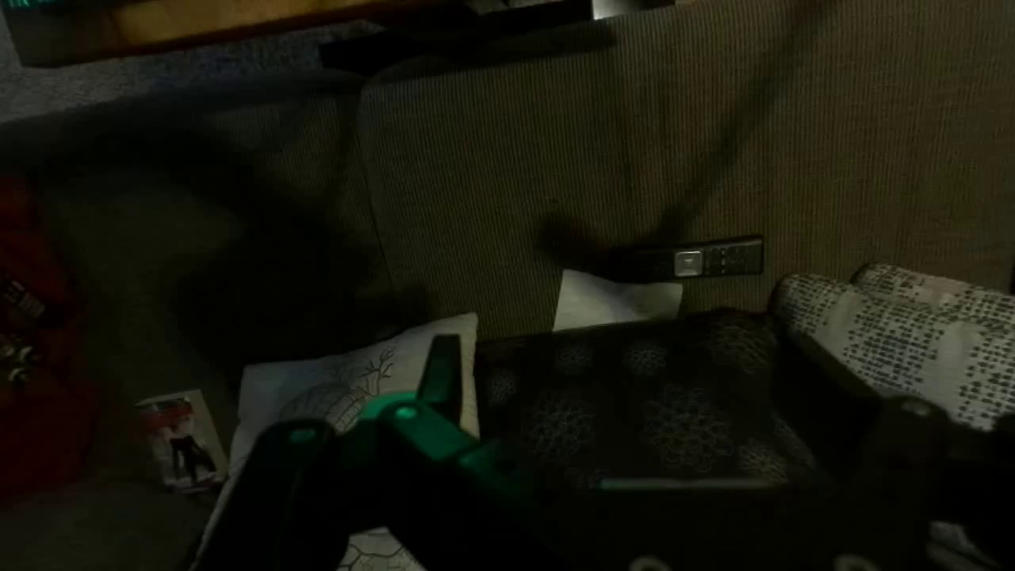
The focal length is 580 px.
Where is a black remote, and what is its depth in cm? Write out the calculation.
Pixel: (717, 258)
Opposite edges: (611, 265), (763, 254)
Size in the image = sqrt((763 - 611)^2 + (265 - 254)^2) = 152 px
Real size ≈ 19.1 cm
Depth = focal length * real size / size in the image = 580 * 19.1 / 152 = 72.9 cm
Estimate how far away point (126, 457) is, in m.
1.014
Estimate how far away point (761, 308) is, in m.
0.776
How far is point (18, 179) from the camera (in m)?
0.850
